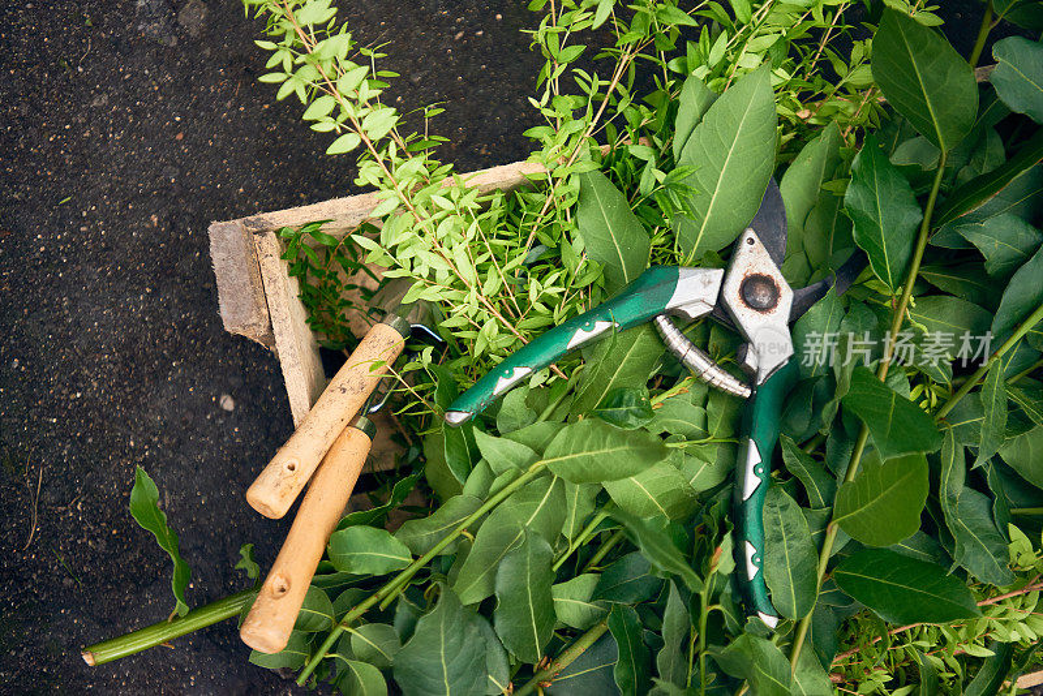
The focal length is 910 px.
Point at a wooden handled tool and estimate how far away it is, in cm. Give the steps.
Position in the image: (307, 541)
Edges: (257, 648), (364, 419)
Size in pixels = √((364 − 257)² + (648 − 419)²) = 253 px
Actual size ≈ 11.9 cm
Distance from the camera = focal length × actual size ÷ size in pixels = 910 × 11.9 ÷ 253 = 42.8 cm
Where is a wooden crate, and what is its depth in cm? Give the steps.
Position in the image: (278, 292)
Edges: (226, 329), (526, 162)
Size in pixels = √((526 − 226)² + (329 − 162)²) = 343 px
Actual size ≈ 18.1 cm
Distance from the camera = focal length × actual size ÷ size in pixels = 910 × 18.1 ÷ 343 = 48.0 cm
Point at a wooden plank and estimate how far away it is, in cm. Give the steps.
Position in the image: (288, 327)
Edges: (265, 233), (307, 413)
Size in pixels = √((307 − 265)² + (413 − 233)²) = 185 px
Actual size ≈ 9.7 cm
Distance from the camera = focal length × actual size ÷ size in pixels = 910 × 9.7 ÷ 185 = 47.7 cm
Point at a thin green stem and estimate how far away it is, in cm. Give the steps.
Position in the image: (880, 374)
Edges: (794, 671), (943, 151)
Size in pixels = √((943 − 794)² + (671 − 151)²) = 541 px
Actual size ≈ 24.6 cm
Distance from the camera = focal length × actual size ÷ size in pixels = 910 × 24.6 ÷ 541 = 41.4 cm
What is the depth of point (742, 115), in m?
0.431
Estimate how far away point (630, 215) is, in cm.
43.9
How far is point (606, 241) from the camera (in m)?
0.442
